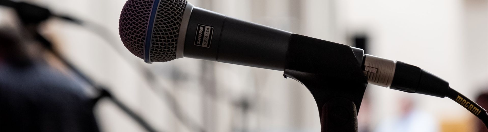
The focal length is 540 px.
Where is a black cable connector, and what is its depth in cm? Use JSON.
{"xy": [417, 81], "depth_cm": 37.3}
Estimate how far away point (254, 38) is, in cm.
36.2
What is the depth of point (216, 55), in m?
0.363
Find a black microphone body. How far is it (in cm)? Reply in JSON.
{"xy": [235, 41], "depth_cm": 35.9}
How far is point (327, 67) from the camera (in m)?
0.366
